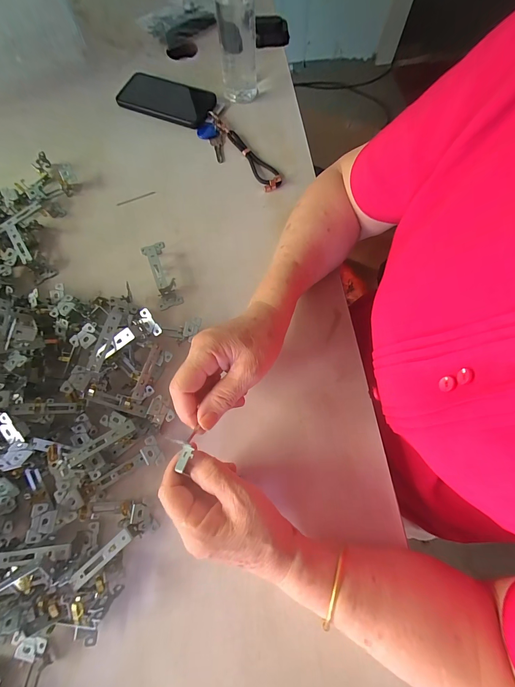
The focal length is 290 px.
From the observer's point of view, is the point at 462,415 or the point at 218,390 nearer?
the point at 462,415

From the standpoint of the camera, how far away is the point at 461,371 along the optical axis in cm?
22.1

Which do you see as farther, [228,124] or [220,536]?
[228,124]

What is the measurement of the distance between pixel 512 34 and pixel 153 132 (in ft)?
1.63

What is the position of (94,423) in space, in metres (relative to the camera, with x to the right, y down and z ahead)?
(-0.192, 0.095, 0.345)

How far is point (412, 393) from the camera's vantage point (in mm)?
250

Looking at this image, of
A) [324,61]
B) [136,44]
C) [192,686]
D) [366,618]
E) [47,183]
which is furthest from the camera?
[324,61]

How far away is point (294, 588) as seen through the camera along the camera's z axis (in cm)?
24.6

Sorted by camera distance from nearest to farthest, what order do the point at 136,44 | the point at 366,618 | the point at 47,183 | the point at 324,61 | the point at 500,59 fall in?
the point at 500,59, the point at 366,618, the point at 47,183, the point at 136,44, the point at 324,61

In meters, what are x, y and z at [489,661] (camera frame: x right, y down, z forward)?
(0.182, 0.248, 0.229)

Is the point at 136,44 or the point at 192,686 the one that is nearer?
the point at 192,686

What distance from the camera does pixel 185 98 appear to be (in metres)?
0.50

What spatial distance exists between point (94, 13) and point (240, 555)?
38.61 inches

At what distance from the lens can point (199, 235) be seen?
1.421 ft

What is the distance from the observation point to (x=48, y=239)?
43.0cm

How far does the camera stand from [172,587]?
30.2 cm

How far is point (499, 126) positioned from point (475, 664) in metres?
0.39

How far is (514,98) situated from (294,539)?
0.36 metres

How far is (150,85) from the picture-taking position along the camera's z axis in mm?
516

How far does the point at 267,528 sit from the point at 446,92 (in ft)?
1.22

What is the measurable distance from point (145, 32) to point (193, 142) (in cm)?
29.7

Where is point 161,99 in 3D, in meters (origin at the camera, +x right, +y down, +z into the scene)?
(-0.164, -0.417, 0.499)

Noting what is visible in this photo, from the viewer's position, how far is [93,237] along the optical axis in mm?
428
